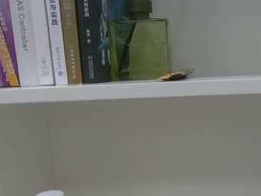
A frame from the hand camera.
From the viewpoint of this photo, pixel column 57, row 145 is 0.759 metres away.
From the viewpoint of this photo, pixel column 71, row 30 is 0.539 metres away.
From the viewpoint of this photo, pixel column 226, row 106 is 0.693 metres away.
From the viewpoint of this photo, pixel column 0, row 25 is 0.564 metres away.
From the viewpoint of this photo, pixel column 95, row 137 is 0.744 metres away.
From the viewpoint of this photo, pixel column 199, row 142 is 0.708 metres away.
